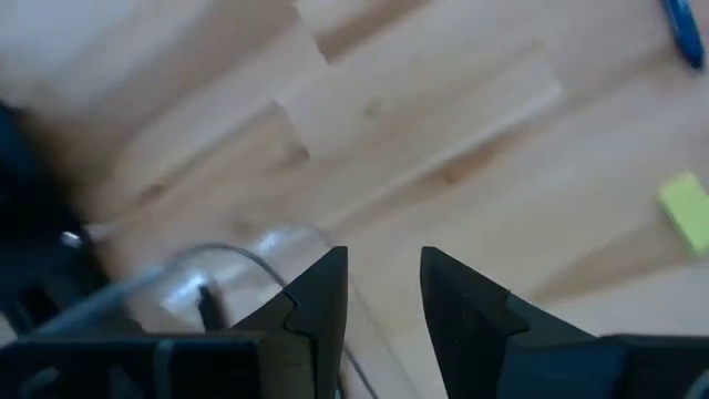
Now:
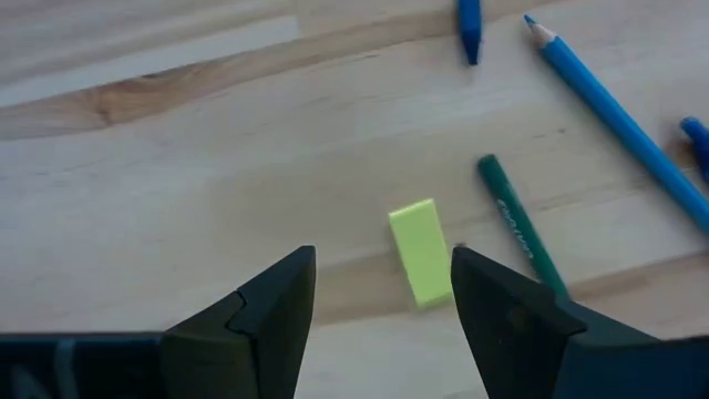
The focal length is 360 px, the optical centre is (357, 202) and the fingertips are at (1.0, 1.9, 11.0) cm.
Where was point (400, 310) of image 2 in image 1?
[677, 260]
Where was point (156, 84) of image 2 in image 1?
[478, 153]
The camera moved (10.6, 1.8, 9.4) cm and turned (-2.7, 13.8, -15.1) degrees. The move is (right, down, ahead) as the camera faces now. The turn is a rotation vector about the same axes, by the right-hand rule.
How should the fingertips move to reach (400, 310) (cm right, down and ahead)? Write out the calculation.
In image 1: (677, 260)
Lens distortion: small
Corrected for the turn = (677, 260) rotated by (2.7, -13.8, 15.1) degrees = (527, 294)
Disparity in x = 527 - 400 = 127 px
Pixels from centre = 527 - 357 = 170 px
Depth = (focal length * move right - pixels from centre * move ahead) / disparity = (360 * 10.6 - 170 * 9.4) / 127 = (3816 - 1598) / 127 = 2218 / 127 = 17.5 cm
Right of the camera = (x - centre x) * depth / focal length = (400 - 357) * 17.5 / 360 = 2.1 cm
Down from the camera = (y - centre y) * depth / focal length = (310 - 202) * 17.5 / 360 = 5.2 cm
Offset = (right, down, depth) - fingertips = (2.1, 5.2, 17.5) - (1.0, 1.9, 11.0) = (1.1, 3.3, 6.5) cm
Between the fingers? no
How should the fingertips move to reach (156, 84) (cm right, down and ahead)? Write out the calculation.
In image 1: (478, 153)
Lens distortion: small
Corrected for the turn = (478, 153) rotated by (2.7, -13.8, 15.1) degrees = (399, 159)
Disparity in x = 399 - 156 = 243 px
Pixels from centre = 399 - 357 = 42 px
Depth = (focal length * move right - pixels from centre * move ahead) / disparity = (360 * 10.6 - 42 * 9.4) / 243 = (3816 - 394.8) / 243 = 3421.2 / 243 = 14.1 cm
Right of the camera = (x - centre x) * depth / focal length = (156 - 357) * 14.1 / 360 = -7.9 cm
Down from the camera = (y - centre y) * depth / focal length = (84 - 202) * 14.1 / 360 = -4.6 cm
Offset = (right, down, depth) - fingertips = (-7.9, -4.6, 14.1) - (1.0, 1.9, 11.0) = (-8.9, -6.5, 3.1) cm
Between the fingers? no
